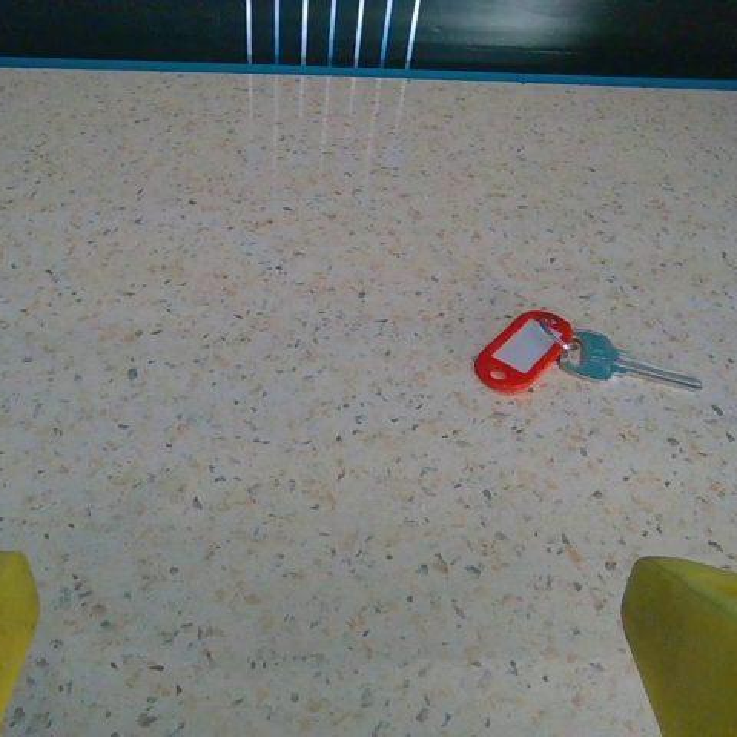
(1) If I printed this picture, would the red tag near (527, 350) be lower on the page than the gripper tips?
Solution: No.
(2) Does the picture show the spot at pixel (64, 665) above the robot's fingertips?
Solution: No.
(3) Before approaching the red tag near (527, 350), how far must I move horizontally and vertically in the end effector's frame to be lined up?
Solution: It's 7.5 cm to the right and 2.4 cm down in the gripper's frame.
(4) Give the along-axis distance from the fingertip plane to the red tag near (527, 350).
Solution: 13.9 cm forward.
